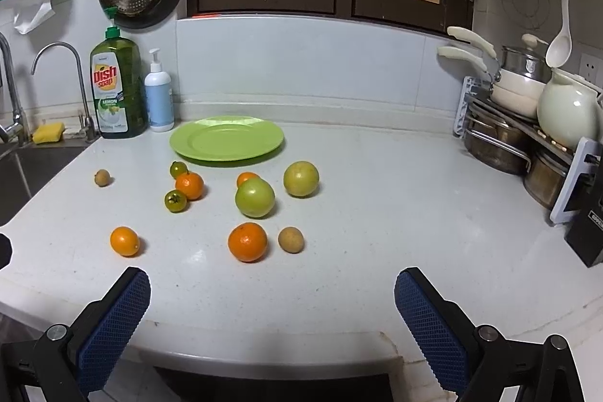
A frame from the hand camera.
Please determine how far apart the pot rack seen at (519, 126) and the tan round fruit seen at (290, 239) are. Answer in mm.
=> 517
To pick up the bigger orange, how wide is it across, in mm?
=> 43
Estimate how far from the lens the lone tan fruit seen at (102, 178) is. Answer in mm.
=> 425
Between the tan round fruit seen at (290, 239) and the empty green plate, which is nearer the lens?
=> tan round fruit
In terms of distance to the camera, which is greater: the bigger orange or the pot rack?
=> pot rack
